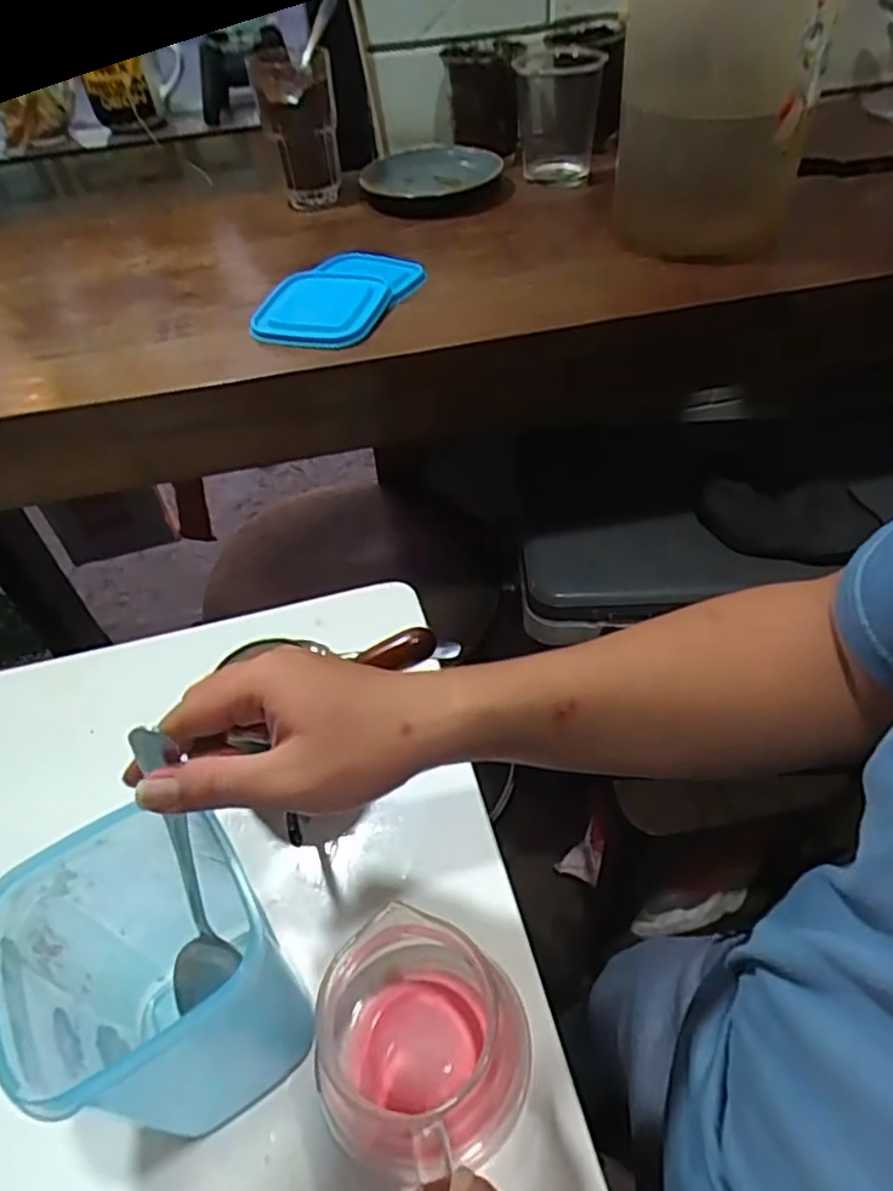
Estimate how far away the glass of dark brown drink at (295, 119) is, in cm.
68.8
